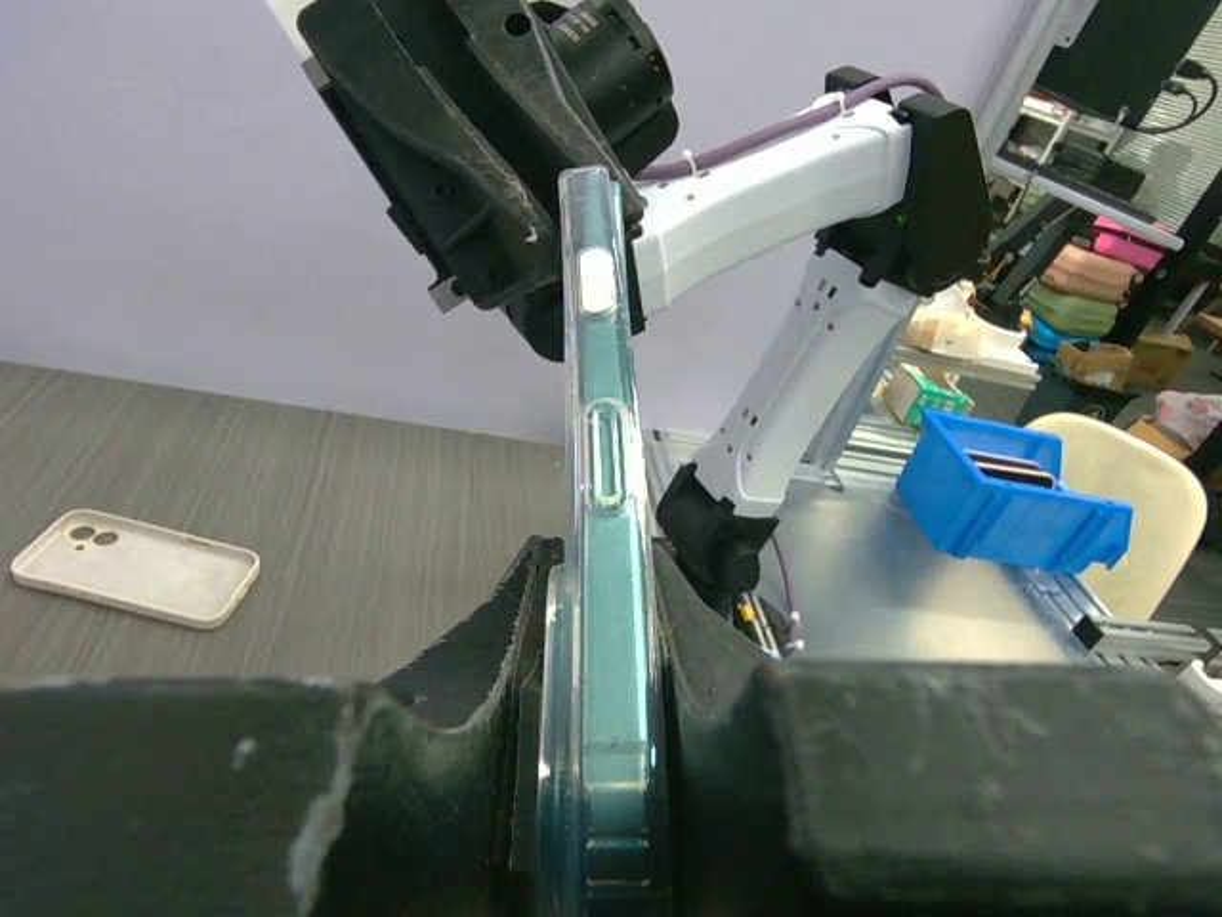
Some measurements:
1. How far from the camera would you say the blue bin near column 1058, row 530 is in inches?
33.3
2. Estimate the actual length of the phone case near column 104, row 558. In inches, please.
6.1
